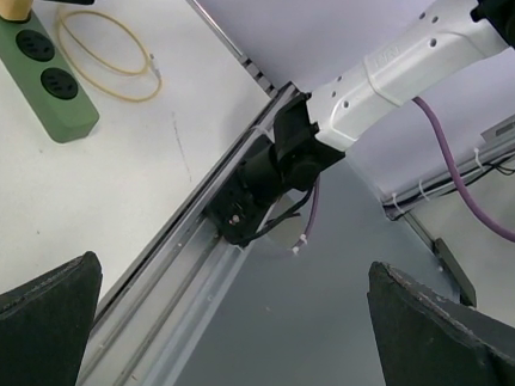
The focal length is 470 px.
Relative to the gripper, is the green power strip on the left?
yes
How far away along the pointing direction is the green power strip from the gripper fingertips?
270 mm
